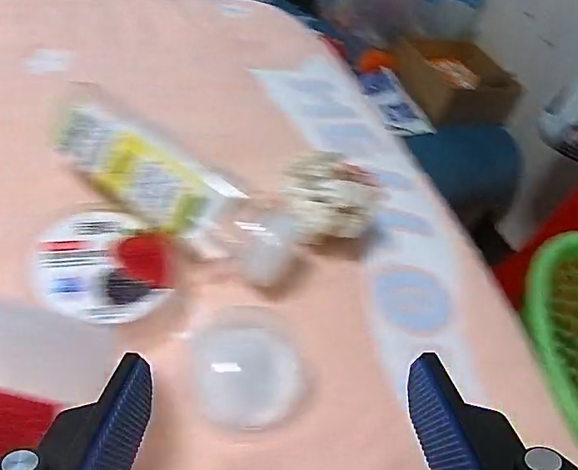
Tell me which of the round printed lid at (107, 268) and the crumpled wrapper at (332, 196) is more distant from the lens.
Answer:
The crumpled wrapper.
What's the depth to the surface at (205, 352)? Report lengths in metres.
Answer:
Approximately 0.257 m.
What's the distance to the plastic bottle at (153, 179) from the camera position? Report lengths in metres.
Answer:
Approximately 0.266 m.
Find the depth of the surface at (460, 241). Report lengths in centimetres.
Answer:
Approximately 37.2 cm.
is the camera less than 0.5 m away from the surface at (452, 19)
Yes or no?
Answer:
No.
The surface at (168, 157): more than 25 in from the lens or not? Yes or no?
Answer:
No.
